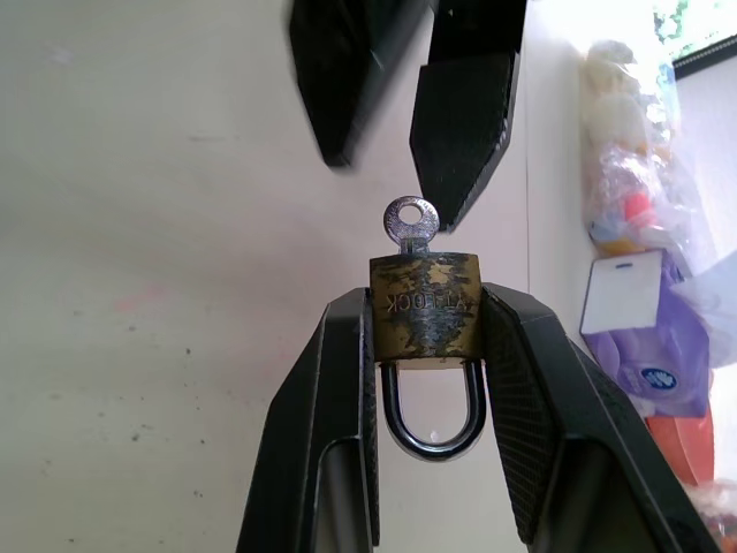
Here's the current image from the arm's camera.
camera range to the spot at pixel (705, 279)	35.1 cm
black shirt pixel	can't see any black shirt
straight-line distance the spot at pixel (456, 186) to the key at (411, 221)	2.8 cm
foreground pick, the spot at pixel (169, 437) vs the spot at pixel (302, 385)	the spot at pixel (302, 385)
viewer distance to the brass padlock	9.1 cm
